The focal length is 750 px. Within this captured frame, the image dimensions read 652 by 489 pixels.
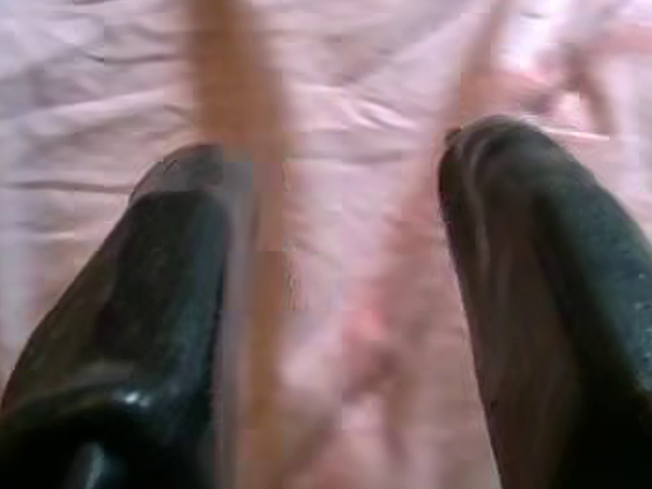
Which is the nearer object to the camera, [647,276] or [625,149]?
[647,276]

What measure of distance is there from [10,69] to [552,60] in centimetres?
13.3

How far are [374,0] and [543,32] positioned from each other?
45 millimetres

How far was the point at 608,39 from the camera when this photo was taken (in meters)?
0.20

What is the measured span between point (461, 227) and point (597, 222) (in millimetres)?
31

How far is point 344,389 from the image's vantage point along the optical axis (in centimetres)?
16.7

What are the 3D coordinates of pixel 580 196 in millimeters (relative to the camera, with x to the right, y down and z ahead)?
(25, -5, 72)

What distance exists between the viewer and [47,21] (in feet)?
0.59

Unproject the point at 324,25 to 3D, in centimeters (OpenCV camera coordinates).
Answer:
(-0.1, -5.5, 18.9)

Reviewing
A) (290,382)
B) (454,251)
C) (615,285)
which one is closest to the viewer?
(615,285)

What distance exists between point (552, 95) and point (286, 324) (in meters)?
0.09

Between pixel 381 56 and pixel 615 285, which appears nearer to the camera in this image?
pixel 615 285

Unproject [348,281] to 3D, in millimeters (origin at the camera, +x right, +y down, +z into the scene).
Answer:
(5, 9, 172)

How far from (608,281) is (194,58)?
5.88 inches

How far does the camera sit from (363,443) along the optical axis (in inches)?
6.48

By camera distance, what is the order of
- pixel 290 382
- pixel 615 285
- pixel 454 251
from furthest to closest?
pixel 290 382, pixel 454 251, pixel 615 285

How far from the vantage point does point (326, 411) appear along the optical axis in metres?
0.17

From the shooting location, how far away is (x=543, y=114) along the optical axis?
7.31 inches

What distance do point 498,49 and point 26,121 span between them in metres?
0.12

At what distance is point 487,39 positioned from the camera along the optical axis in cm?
19.2

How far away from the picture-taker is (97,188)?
18.1 centimetres

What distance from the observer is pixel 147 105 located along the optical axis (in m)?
0.19

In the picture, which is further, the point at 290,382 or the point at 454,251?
the point at 290,382
